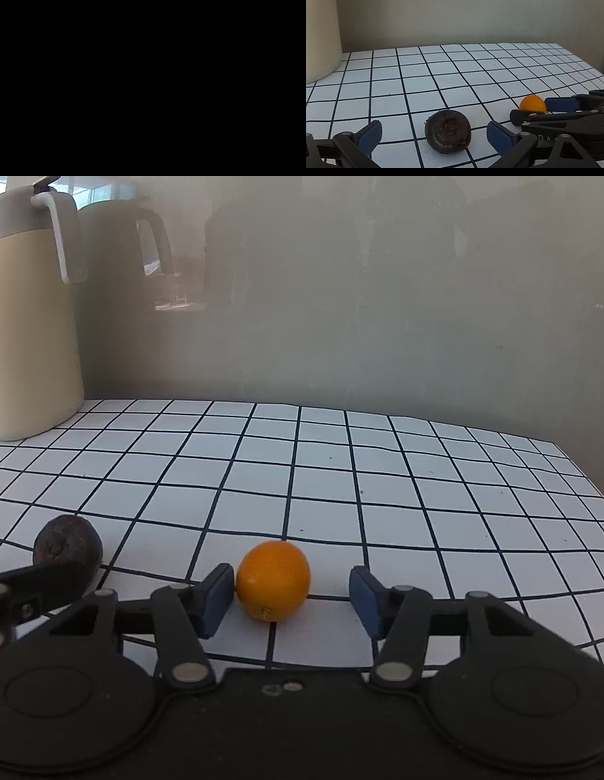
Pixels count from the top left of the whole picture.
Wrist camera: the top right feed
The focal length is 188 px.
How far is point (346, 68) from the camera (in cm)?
30.2
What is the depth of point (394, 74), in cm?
29.4
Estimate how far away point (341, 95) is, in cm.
23.9
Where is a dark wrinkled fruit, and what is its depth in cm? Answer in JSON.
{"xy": [447, 130], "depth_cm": 16.5}
